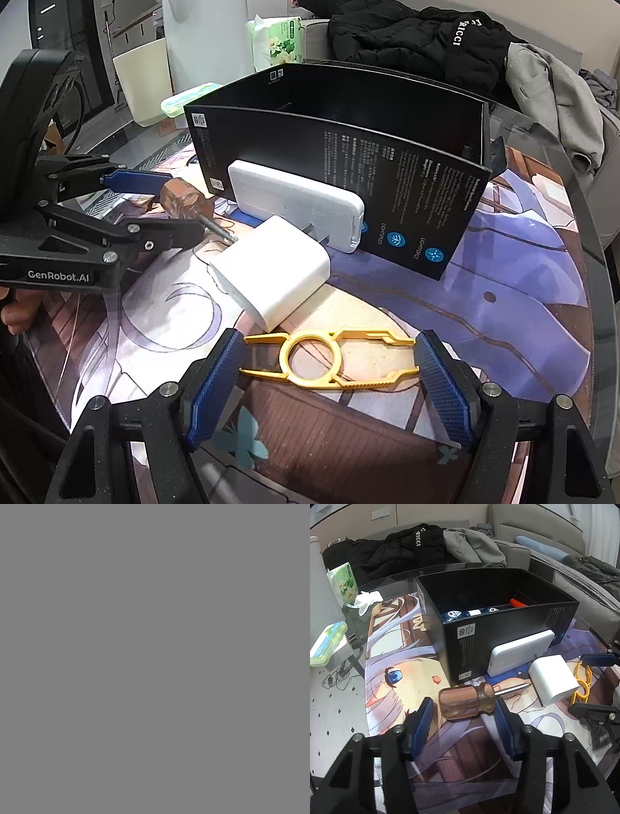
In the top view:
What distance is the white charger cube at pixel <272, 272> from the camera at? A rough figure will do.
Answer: 0.12 m
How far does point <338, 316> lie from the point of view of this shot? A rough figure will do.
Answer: 0.13 m
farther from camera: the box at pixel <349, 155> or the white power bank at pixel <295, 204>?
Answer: The white power bank
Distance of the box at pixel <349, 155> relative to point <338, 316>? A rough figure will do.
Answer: 0.08 m
